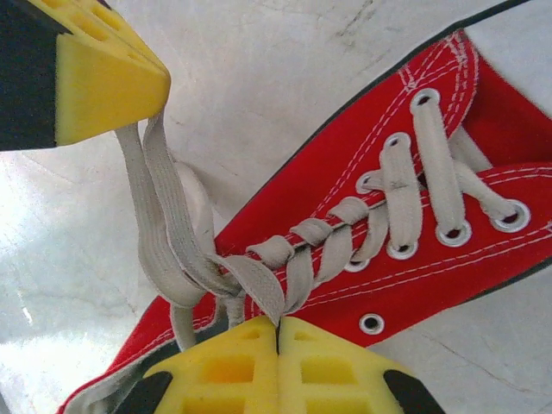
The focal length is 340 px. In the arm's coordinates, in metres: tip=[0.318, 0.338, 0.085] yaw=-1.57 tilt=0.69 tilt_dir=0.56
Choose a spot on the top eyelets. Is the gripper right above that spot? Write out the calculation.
Top eyelets: at (524, 217)
Going straight down, the gripper lands at: (307, 317)
Gap right in the image ≈ 0.065 m
Gap up in the image ≈ 0.032 m
Image right, in the arm's axes = (cos(yaw), sin(yaw)) = (cos(-1.57), sin(-1.57)) = (0.001, -1.000)
Image up, in the arm's axes = (-sin(yaw), cos(yaw)) = (1.000, 0.001)
Move = gap right · image right + gap up · image up = 0.065 · (0.001, -1.000) + 0.032 · (1.000, 0.001) = (0.032, -0.065) m
Target = tip + move = (0.318, 0.338) + (0.032, -0.065) = (0.350, 0.273) m
Length of the move = √(0.032² + (-0.065)²) = 0.072 m
Lined up (within 0.02 m)? 0.072 ≥ 0.02, so no
